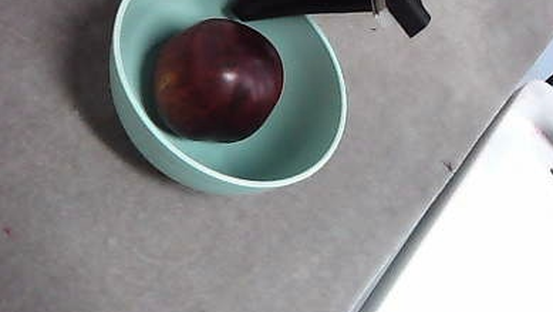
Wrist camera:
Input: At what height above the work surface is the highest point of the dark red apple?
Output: Its top is 2.5 inches up.
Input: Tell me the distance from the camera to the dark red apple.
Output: Around 11.5 inches.
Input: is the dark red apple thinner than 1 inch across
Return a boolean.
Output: false
